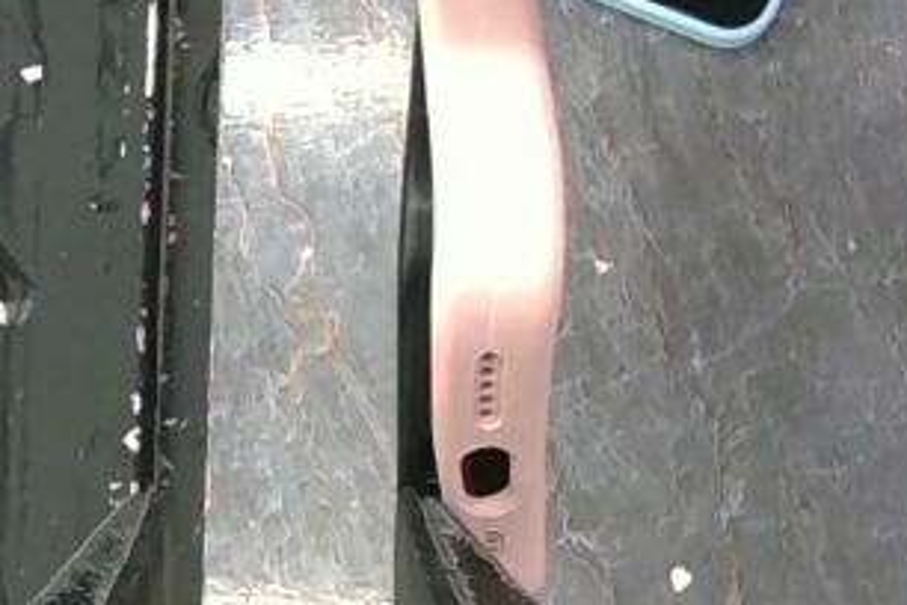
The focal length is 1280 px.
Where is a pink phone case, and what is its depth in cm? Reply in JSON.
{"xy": [496, 220], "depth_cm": 11.8}
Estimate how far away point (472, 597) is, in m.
0.109
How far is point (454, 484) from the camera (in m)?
0.137
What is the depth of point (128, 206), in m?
0.425
